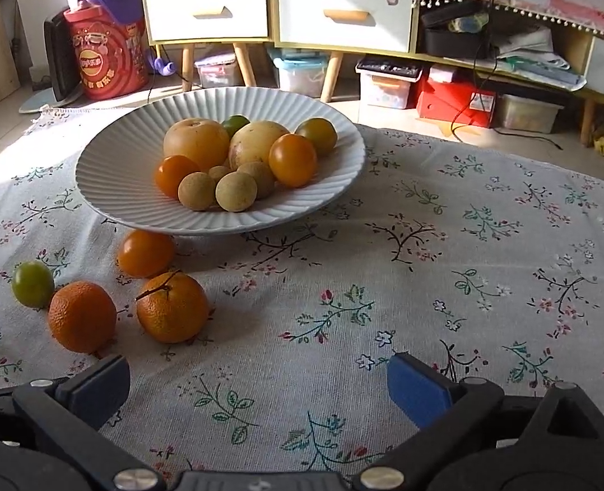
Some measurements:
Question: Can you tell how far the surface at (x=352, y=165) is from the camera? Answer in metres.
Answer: 0.27

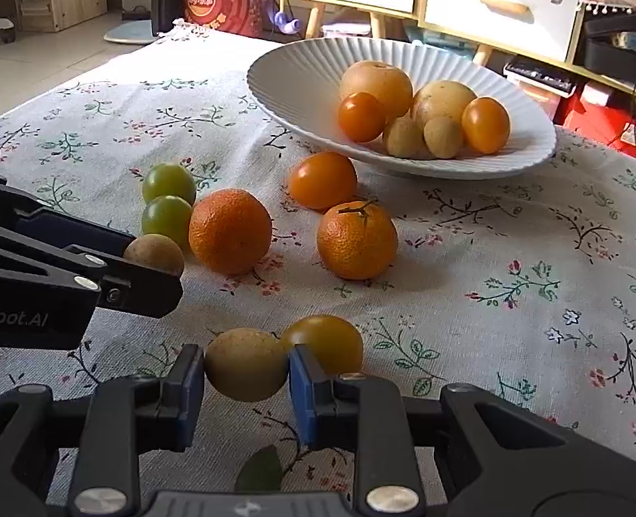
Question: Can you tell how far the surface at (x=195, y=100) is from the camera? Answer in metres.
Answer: 0.35

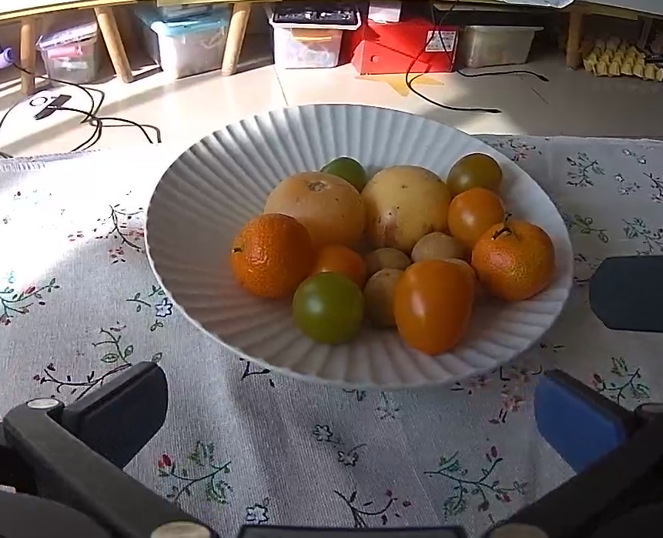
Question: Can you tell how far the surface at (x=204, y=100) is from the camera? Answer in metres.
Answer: 1.08

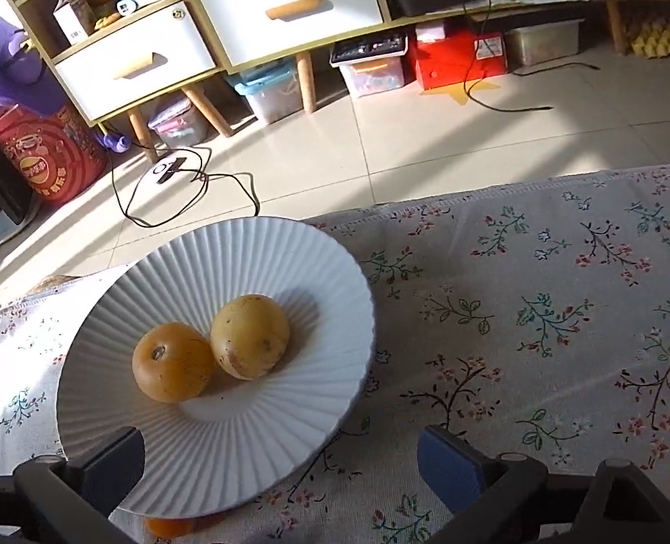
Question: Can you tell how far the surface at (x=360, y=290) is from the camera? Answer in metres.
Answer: 0.26

